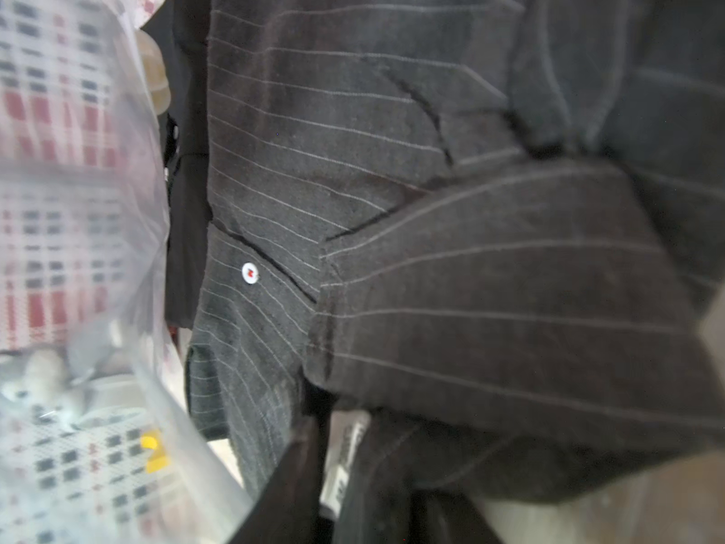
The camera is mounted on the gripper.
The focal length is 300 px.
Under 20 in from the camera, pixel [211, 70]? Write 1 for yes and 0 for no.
1
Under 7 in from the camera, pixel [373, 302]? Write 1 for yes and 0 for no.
1
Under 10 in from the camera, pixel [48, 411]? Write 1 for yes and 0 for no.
0
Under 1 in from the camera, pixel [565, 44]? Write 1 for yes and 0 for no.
0
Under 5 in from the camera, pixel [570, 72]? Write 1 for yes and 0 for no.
1
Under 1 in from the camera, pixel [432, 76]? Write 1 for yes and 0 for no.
0
